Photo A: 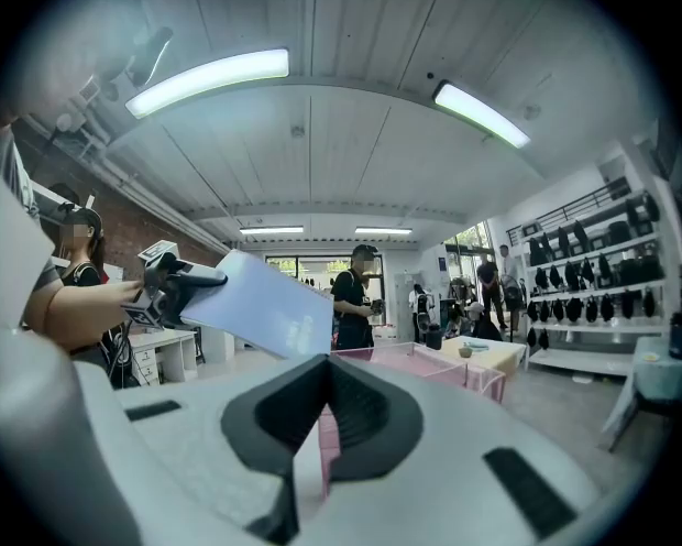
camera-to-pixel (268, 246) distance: 4.2 m
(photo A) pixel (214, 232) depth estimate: 3.3 m
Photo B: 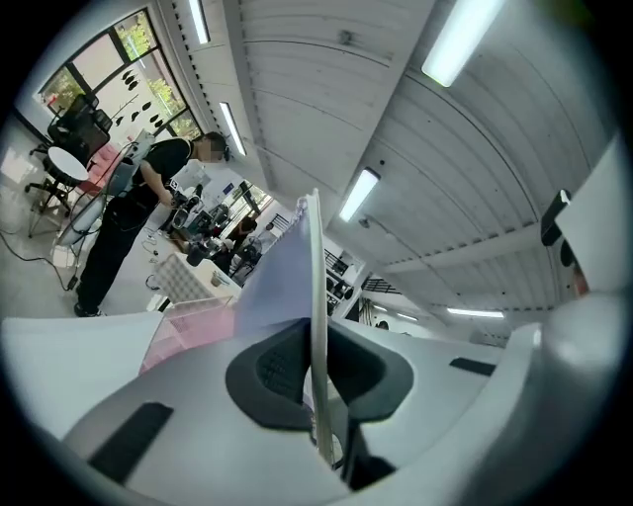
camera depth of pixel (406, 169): 1.4 m
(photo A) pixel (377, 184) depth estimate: 2.3 m
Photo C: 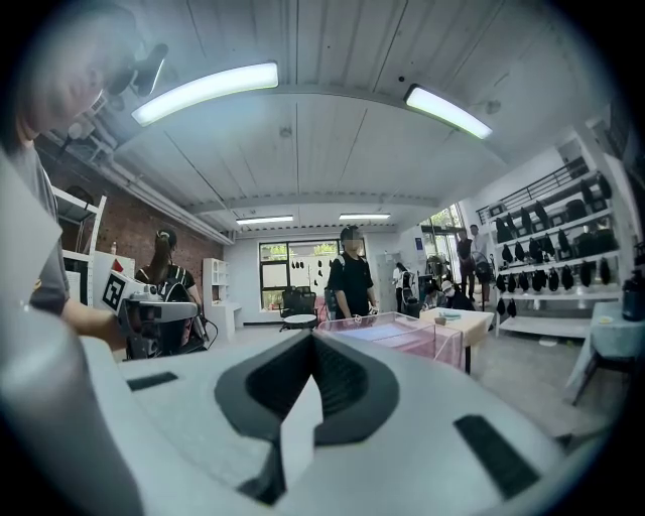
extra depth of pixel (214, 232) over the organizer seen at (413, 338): 2.9 m
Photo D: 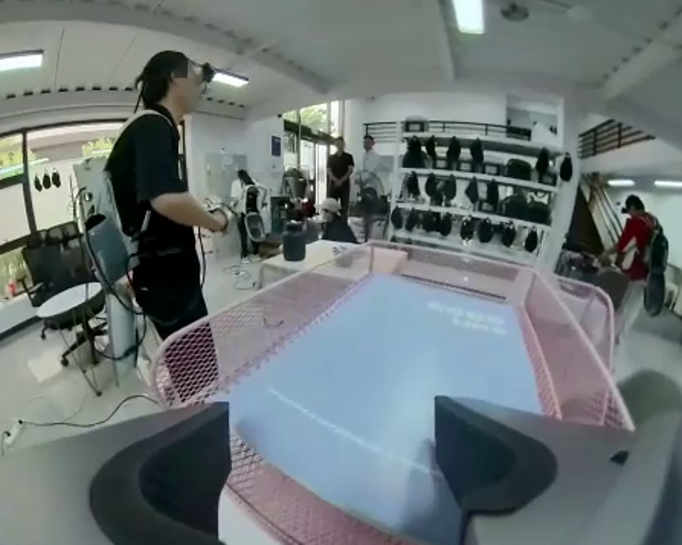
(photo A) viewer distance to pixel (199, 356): 2.5 m
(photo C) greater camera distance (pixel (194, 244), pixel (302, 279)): pixel (302, 279)
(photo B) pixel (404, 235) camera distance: 2.3 m
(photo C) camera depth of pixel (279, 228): 4.5 m
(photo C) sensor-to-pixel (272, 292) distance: 4.4 m
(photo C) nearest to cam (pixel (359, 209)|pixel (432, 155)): pixel (432, 155)
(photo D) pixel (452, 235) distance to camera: 2.6 m
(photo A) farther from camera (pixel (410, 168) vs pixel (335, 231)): pixel (335, 231)
